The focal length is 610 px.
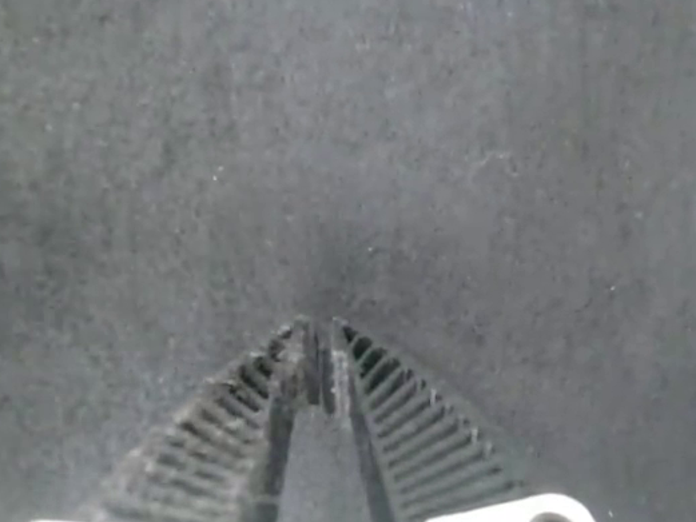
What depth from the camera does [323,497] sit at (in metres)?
0.143

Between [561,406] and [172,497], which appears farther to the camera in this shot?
[561,406]

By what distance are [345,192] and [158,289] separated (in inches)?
1.78

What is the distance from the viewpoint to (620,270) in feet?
0.464

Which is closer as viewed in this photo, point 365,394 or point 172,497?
point 172,497

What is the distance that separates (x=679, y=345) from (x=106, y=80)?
143 mm

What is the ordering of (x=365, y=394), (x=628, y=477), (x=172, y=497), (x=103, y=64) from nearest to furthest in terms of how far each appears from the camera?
1. (x=172, y=497)
2. (x=365, y=394)
3. (x=103, y=64)
4. (x=628, y=477)

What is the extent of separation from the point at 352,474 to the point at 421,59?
0.096 m

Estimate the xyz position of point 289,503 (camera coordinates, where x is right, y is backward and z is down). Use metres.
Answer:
(-0.014, -0.144, 0.057)

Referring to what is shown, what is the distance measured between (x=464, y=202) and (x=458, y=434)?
59 mm

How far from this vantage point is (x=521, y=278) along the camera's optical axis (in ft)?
0.457

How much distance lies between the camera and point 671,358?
145 millimetres

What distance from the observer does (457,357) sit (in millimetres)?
140

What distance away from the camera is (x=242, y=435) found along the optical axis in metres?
0.094

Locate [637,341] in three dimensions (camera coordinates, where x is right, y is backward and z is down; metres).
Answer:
(0.069, -0.144, 0.019)

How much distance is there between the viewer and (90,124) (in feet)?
0.415

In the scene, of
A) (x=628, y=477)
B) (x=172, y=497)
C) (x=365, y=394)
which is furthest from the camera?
(x=628, y=477)

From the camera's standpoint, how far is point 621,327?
0.143m

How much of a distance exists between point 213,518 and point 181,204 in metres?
0.070

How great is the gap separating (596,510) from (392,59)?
11.8cm

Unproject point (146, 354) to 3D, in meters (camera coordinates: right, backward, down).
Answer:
(-0.043, -0.133, 0.020)

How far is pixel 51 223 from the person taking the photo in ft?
0.421
